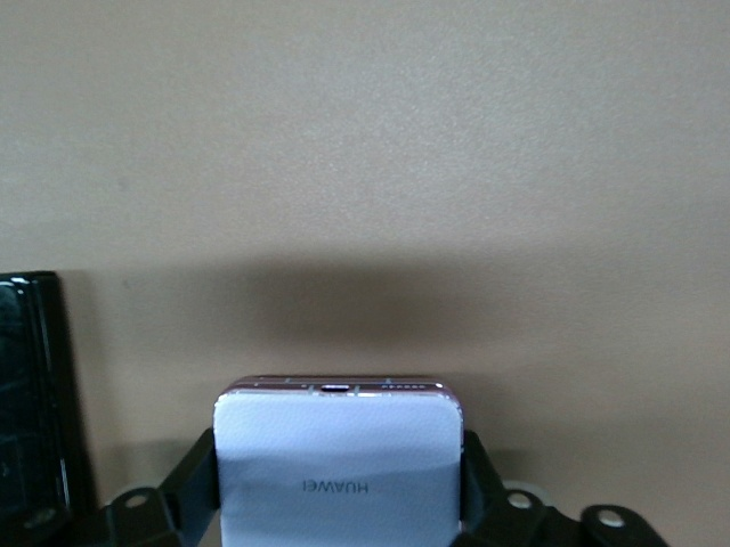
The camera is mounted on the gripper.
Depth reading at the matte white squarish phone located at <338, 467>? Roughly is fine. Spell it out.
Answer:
Five inches.
